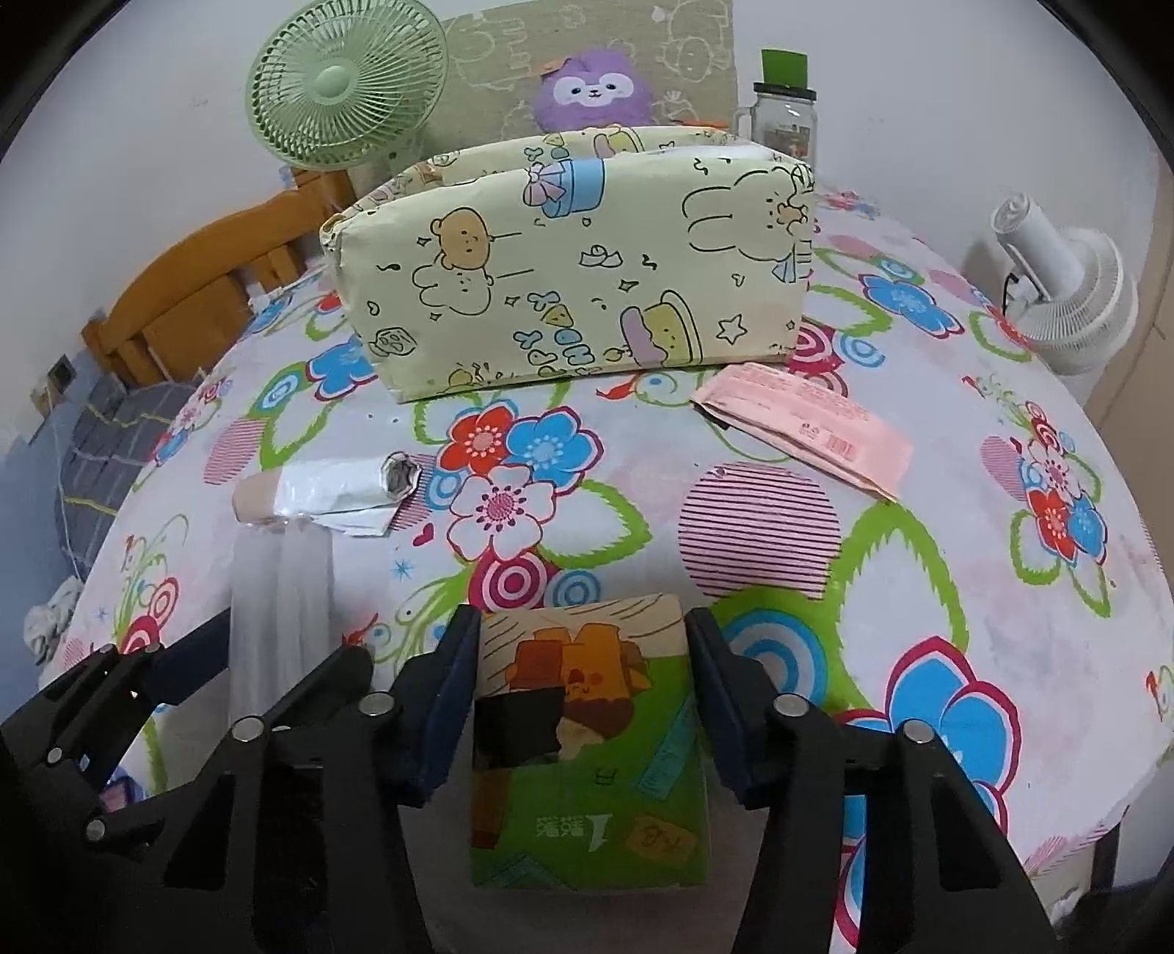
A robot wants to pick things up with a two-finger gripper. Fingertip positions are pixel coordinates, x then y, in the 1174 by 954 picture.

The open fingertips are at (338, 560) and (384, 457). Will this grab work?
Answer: Yes

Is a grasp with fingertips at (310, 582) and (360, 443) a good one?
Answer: No

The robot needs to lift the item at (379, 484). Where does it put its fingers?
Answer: [[256, 568], [306, 450]]

